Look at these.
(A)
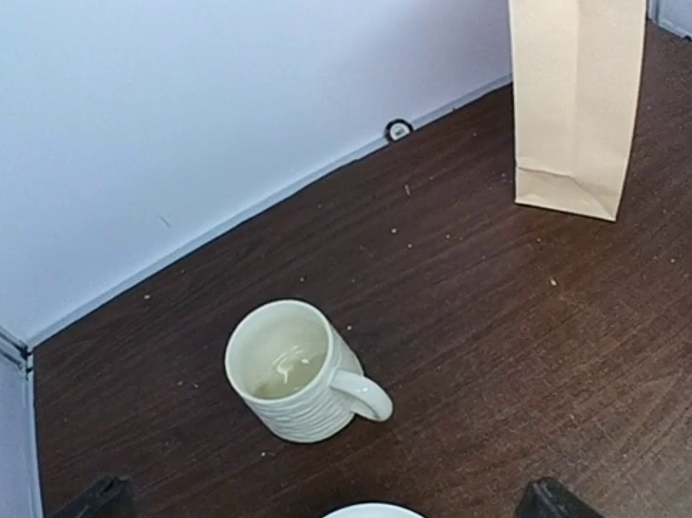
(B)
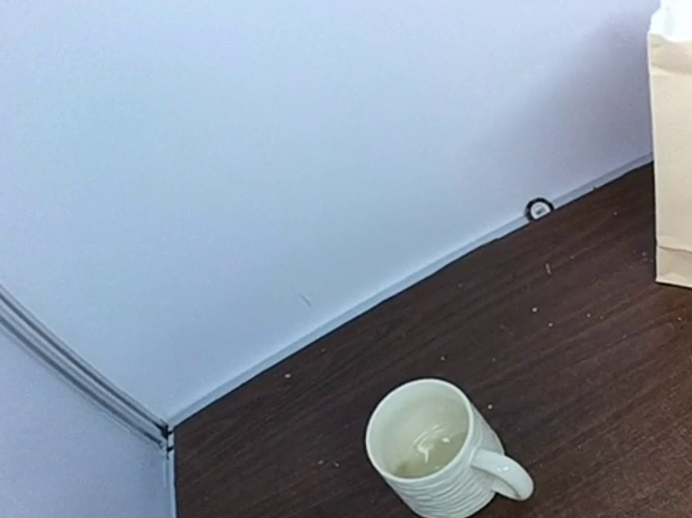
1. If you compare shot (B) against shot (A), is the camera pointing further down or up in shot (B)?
up
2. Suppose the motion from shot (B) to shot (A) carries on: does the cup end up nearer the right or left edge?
left
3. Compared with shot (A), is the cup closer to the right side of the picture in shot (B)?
yes
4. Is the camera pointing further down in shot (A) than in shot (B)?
yes
